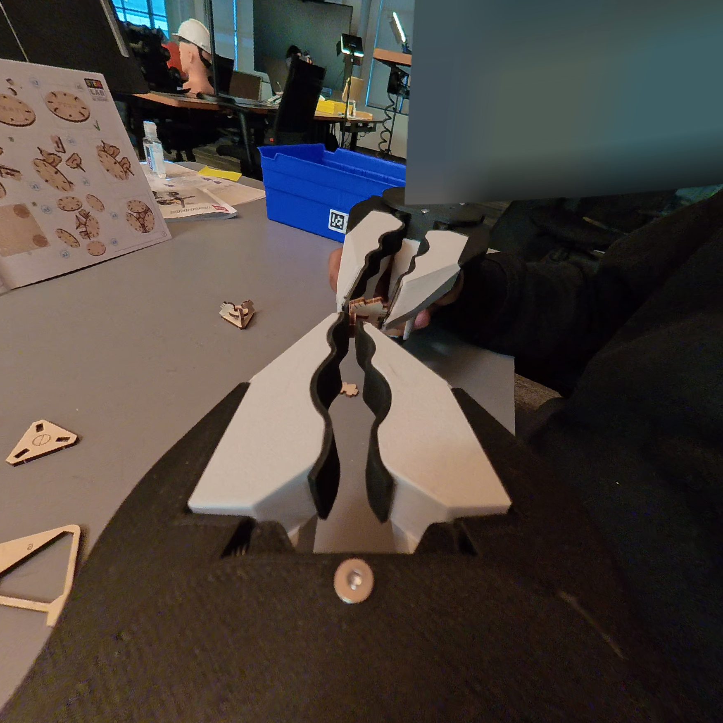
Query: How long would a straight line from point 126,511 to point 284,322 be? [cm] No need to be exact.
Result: My estimate is 28 centimeters.
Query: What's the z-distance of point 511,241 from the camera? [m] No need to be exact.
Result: Point 511,241 sits about 2.31 meters away.
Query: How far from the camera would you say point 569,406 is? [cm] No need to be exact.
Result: Point 569,406 sits about 27 centimeters away.
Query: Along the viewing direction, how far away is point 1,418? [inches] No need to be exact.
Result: I'd estimate 8 inches.
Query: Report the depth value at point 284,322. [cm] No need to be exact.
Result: Around 33 centimeters.
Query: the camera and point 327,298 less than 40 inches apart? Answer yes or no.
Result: yes
